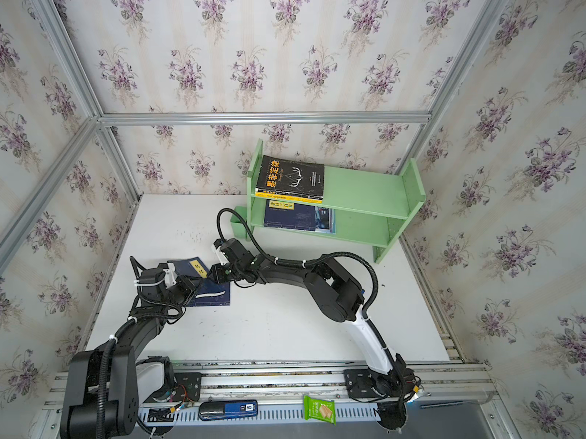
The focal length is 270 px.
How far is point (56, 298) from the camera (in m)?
0.778
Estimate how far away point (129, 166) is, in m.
1.165
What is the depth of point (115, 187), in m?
1.112
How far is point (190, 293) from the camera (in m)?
0.777
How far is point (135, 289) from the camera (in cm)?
68.0
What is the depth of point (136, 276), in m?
0.685
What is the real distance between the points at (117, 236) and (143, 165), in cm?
32.6
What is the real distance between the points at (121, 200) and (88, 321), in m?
0.497
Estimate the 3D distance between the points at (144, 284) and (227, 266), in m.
0.261
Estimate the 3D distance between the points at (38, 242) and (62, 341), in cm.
30.8
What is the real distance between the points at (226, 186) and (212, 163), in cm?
12.6
